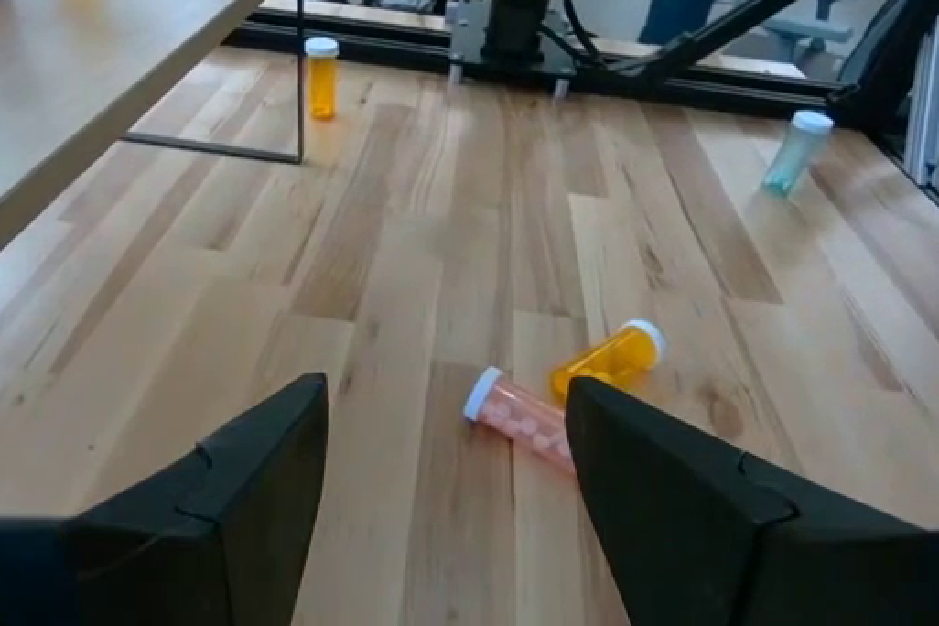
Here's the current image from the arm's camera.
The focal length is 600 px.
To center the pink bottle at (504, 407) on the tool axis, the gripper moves 3.6 centimeters right and 8.6 centimeters down.
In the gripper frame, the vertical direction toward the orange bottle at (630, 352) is down.
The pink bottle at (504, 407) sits 17.6 centimeters from the gripper's fingertips.
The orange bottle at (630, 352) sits 23.2 centimeters from the gripper's fingertips.
